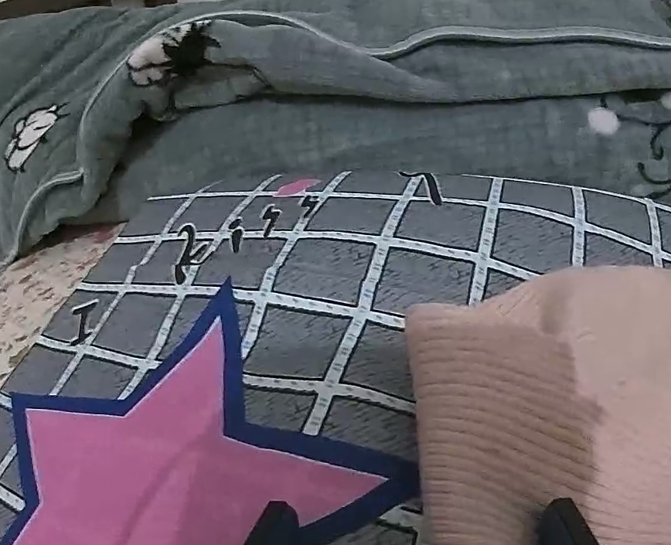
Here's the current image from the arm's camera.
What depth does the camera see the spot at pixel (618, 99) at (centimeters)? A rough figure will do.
Approx. 25 cm
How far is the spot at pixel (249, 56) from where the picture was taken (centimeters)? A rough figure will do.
Approx. 29 cm
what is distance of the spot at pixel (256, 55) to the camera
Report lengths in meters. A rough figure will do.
Approx. 0.29 m
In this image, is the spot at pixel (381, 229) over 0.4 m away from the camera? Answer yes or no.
No
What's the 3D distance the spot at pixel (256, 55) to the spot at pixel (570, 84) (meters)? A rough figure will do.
Approx. 0.20 m
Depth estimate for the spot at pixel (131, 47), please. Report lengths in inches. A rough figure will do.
Approx. 17 in
